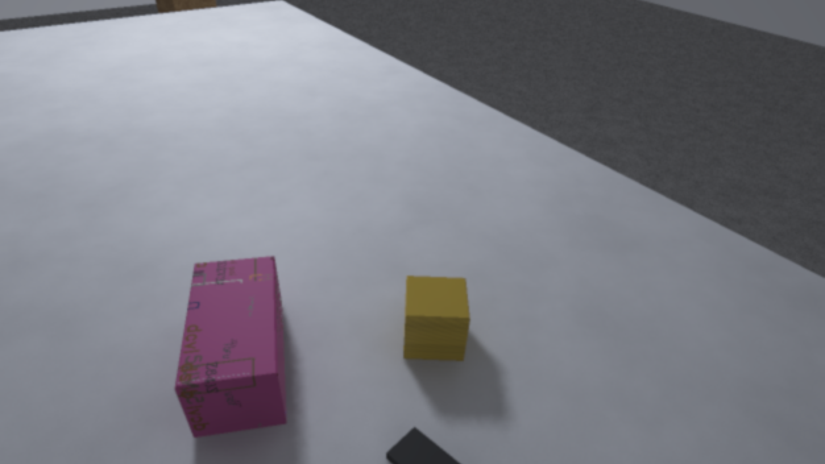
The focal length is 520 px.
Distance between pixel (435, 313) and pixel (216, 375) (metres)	0.10
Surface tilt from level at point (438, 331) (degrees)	90
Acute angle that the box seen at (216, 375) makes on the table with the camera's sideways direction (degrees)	78
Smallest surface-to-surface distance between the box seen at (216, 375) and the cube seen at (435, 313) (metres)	0.06
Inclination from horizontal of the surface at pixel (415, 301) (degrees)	0
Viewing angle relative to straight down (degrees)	55
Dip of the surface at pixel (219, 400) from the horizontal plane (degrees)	90
